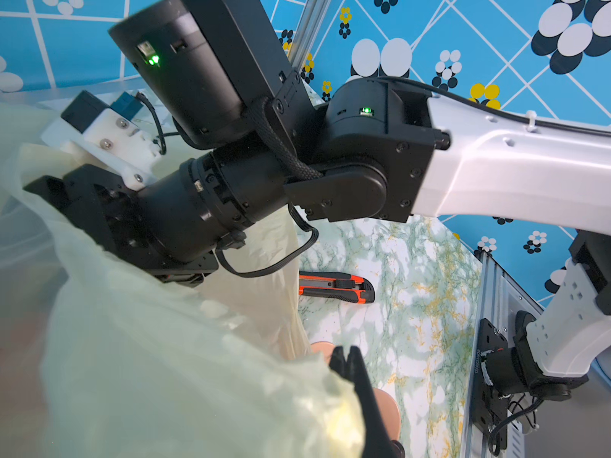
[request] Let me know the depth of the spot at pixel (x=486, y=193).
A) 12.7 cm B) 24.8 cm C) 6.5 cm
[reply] A)
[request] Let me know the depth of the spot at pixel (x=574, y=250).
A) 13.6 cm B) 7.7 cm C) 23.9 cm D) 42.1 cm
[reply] C)
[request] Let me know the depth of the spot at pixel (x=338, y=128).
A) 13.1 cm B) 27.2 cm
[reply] A)
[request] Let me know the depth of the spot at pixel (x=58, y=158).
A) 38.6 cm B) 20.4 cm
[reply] B)
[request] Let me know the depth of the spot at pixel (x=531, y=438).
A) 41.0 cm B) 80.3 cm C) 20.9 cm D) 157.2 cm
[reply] A)
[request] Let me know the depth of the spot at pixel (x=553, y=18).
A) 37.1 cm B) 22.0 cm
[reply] A)
